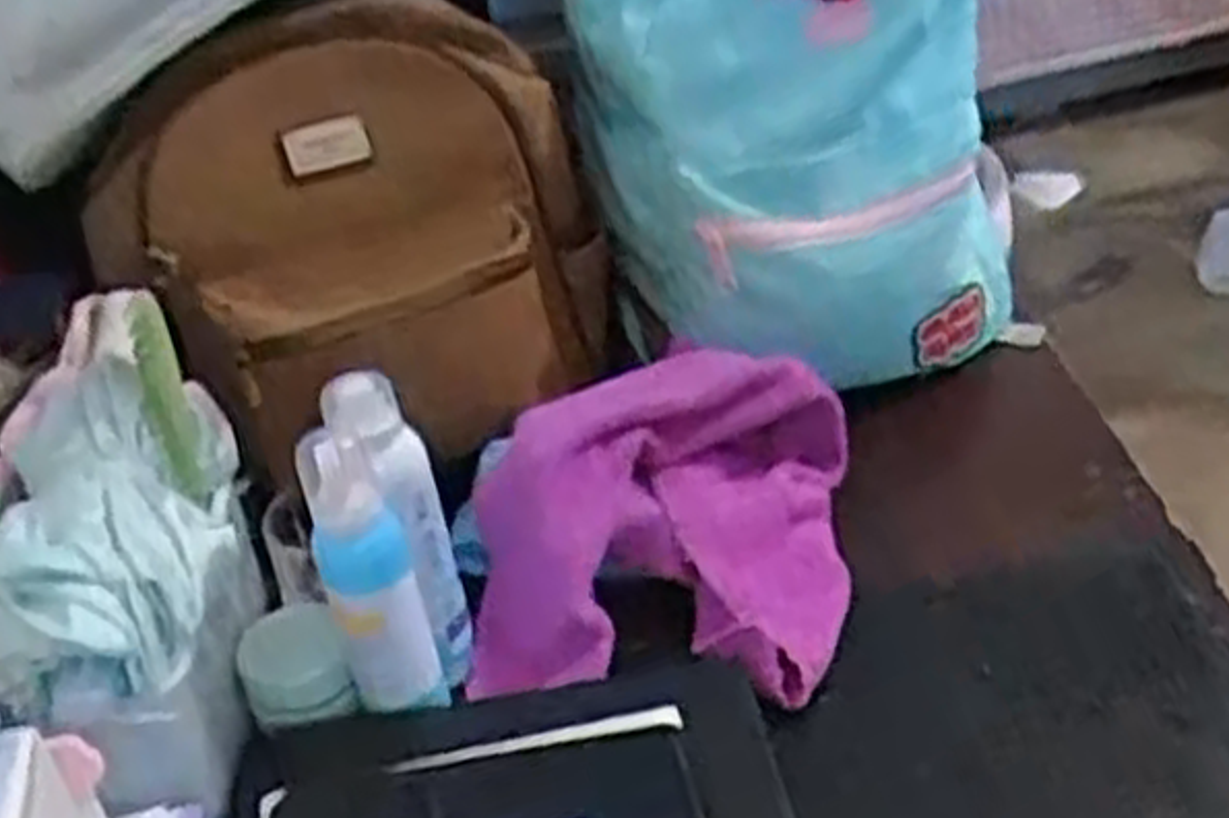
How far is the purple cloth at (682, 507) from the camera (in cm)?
89.2
